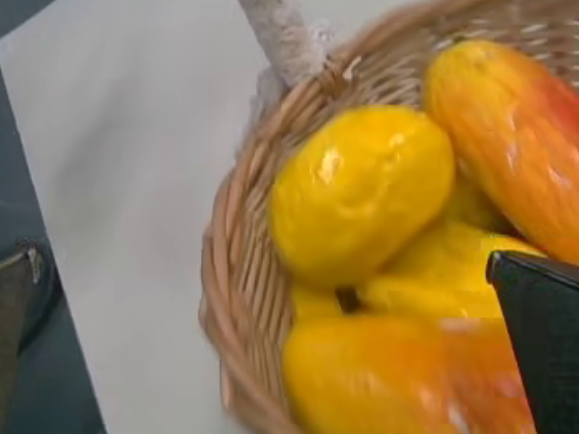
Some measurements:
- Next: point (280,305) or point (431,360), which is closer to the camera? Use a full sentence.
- Between point (431,360) and point (280,305), the nearer to the camera turns out to be point (431,360).
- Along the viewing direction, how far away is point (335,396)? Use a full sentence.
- The distance between the lens and point (335,396) is 184 mm.
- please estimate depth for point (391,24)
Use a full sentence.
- Point (391,24) lies at roughly 252 mm from the camera.
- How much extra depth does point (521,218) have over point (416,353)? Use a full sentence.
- Measured from the camera, point (521,218) sits behind point (416,353) by 31 mm.
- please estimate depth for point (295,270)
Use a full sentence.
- From the look of it, point (295,270) is 228 mm from the camera.
